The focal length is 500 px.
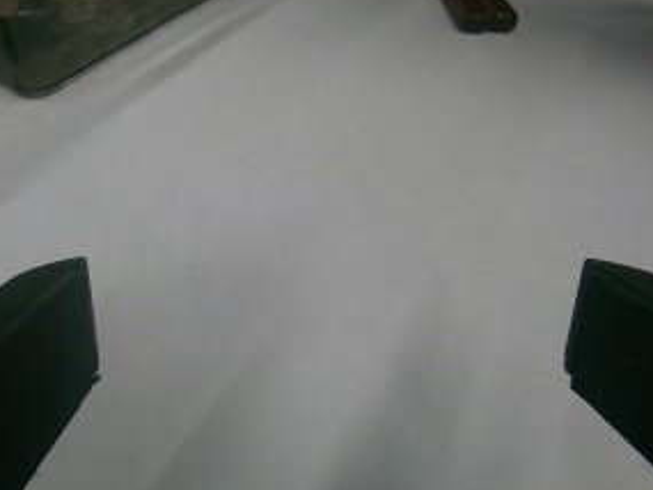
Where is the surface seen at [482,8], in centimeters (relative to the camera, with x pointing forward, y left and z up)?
(28.3, -8.6, 13.2)

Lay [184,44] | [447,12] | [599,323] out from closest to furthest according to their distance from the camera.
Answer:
[599,323] → [184,44] → [447,12]

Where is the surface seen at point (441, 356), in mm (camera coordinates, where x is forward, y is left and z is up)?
(148, -33, -32)

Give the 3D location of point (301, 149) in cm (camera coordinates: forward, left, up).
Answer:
(19.7, 1.0, 3.8)

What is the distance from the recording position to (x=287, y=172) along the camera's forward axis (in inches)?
7.39

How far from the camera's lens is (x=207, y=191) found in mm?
175

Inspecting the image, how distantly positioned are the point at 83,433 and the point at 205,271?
0.057 metres

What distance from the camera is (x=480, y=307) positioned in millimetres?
162

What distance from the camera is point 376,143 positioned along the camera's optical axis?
0.679 ft

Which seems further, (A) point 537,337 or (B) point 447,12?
(B) point 447,12

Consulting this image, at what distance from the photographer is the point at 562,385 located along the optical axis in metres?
0.148

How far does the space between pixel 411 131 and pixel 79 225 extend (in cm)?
13.8

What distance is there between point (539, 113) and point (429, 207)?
0.306ft

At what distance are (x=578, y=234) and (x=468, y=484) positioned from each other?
107 mm

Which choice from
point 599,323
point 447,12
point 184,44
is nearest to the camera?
point 599,323

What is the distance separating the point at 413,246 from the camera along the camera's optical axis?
174mm

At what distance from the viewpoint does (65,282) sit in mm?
70

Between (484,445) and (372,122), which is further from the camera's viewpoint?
(372,122)

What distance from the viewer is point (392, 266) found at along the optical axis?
0.547ft

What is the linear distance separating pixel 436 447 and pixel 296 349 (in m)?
0.045

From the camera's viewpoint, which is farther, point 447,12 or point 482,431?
point 447,12

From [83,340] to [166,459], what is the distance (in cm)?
5.6

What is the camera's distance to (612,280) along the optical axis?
0.258ft
